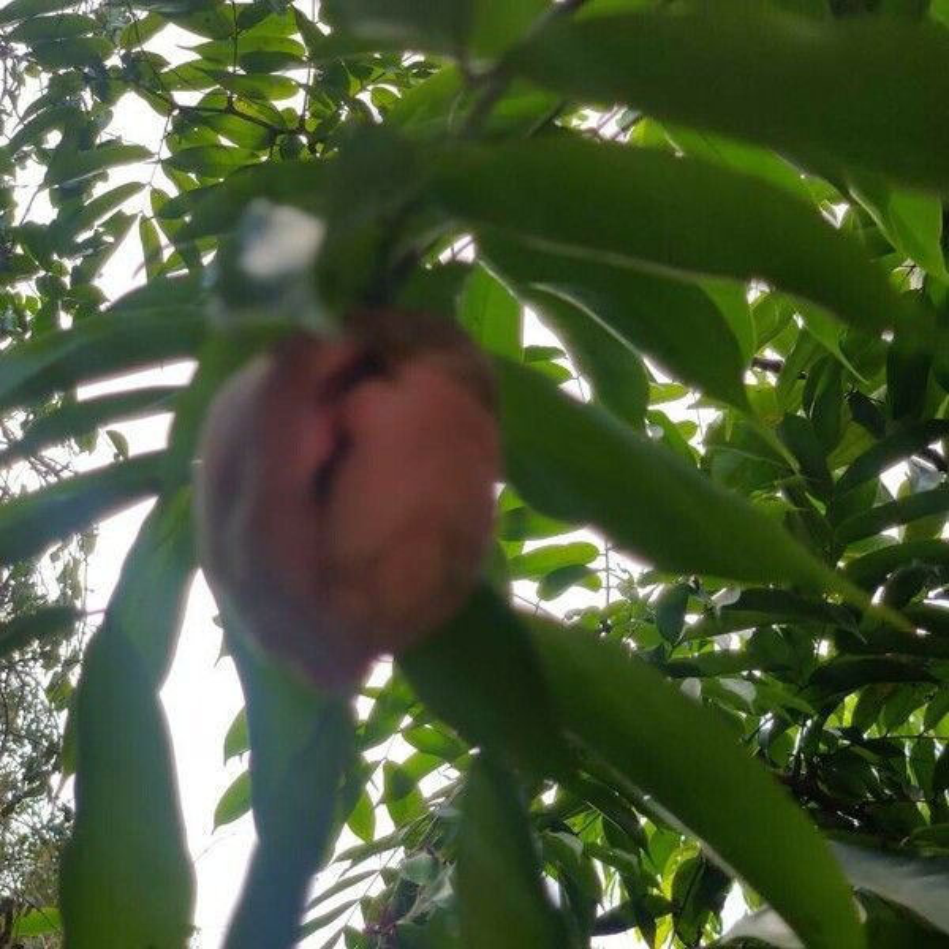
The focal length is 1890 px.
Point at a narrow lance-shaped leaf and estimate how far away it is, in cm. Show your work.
Pixel: (666, 219)
Endpoints: (438, 166), (913, 309)
Apparent size = sqrt((913 - 438)**2 + (309 - 166)**2) = 496 px
Actual size ~ 9.5 cm
Depth = focal length * actual size / apparent size = 1890 * 9.5 / 496 = 36.2 cm
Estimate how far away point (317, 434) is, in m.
0.33
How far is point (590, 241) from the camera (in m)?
0.35
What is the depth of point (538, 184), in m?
0.35
